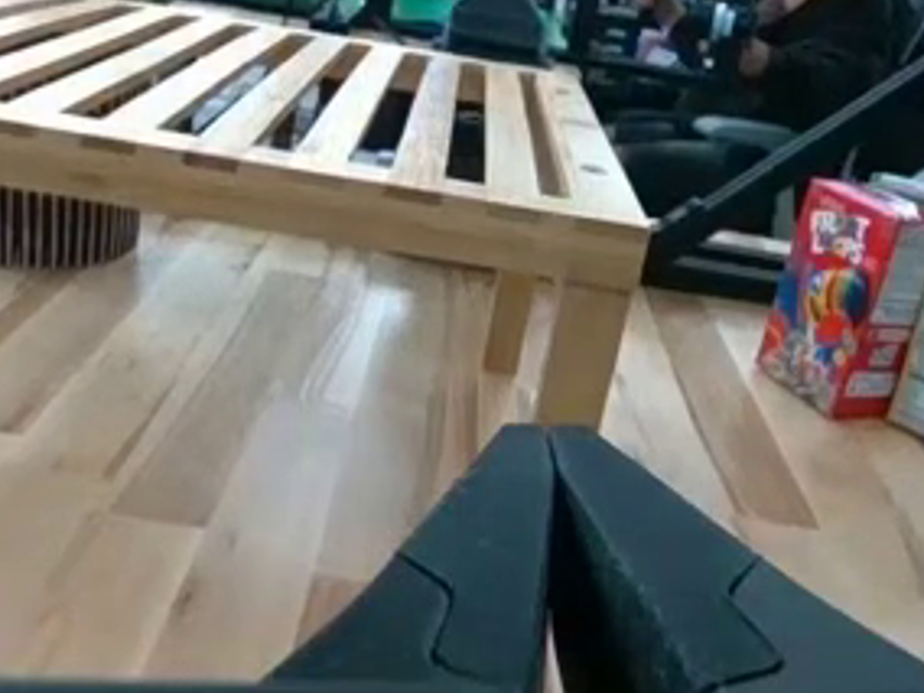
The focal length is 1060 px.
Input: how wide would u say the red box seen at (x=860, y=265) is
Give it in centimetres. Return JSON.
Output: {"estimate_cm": 7.5}
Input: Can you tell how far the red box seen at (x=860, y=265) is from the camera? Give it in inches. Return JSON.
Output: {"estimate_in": 22.8}
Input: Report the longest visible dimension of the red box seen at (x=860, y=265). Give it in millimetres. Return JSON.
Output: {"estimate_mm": 125}
